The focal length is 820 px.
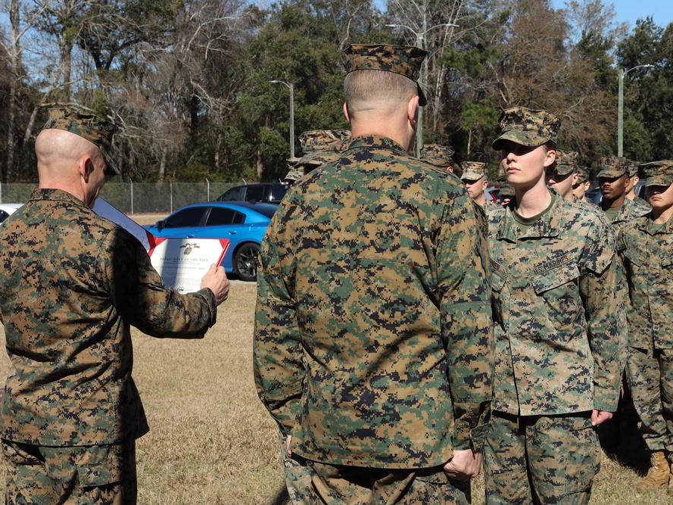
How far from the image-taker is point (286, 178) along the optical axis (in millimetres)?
5999

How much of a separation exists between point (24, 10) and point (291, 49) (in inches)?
659

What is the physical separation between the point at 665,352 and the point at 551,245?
7.88ft

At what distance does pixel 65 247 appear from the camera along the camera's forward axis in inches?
121

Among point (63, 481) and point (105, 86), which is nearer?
point (63, 481)

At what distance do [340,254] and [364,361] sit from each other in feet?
1.13

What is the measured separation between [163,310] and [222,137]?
51.9 m

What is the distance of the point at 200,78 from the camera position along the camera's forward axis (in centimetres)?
5191

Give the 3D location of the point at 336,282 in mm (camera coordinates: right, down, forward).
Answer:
(0, 96, 2608)

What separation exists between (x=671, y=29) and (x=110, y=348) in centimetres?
6610

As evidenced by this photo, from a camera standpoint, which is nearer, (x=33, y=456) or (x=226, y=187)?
(x=33, y=456)

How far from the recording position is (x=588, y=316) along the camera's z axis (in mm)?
3987

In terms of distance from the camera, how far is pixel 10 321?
10.4 ft

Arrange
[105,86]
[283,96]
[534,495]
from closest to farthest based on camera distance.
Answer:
[534,495] → [105,86] → [283,96]

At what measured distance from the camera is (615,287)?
395cm

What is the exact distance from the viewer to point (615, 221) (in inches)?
282

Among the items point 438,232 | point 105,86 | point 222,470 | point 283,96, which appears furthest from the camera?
point 283,96

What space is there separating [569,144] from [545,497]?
159 feet

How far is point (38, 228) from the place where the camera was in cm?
315

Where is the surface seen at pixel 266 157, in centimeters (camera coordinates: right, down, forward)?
(-448, -613, 5263)

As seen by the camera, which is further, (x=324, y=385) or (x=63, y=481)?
(x=63, y=481)

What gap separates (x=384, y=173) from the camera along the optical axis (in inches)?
103

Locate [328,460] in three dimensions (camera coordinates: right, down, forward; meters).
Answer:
(-0.03, 0.67, 2.62)
